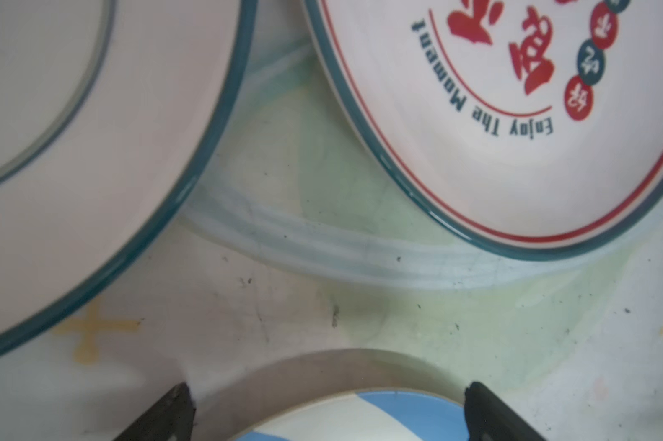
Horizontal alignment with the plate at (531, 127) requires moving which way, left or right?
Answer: I'm going with right.
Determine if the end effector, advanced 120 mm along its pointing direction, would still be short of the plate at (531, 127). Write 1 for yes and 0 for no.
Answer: 0
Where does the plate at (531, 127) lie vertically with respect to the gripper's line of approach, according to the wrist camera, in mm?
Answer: Around 74 mm up, I think.
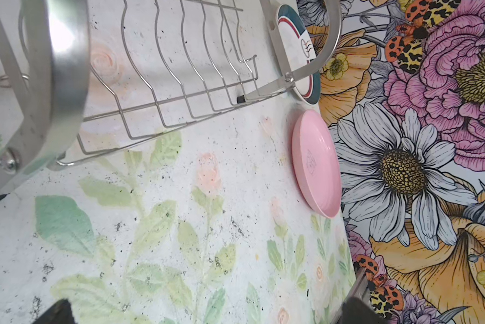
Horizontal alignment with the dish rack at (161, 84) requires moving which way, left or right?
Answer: I'm going with left.
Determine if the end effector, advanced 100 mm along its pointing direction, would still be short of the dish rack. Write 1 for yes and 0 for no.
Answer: 1
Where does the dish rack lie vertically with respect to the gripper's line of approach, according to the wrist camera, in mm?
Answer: Around 26 mm up, I think.
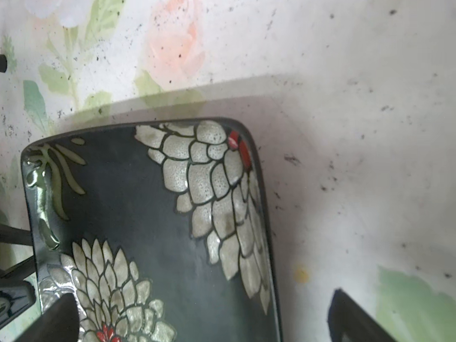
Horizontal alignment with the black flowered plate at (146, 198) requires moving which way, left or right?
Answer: I'm going with left.
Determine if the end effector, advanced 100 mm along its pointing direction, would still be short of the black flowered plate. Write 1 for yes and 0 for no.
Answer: 0
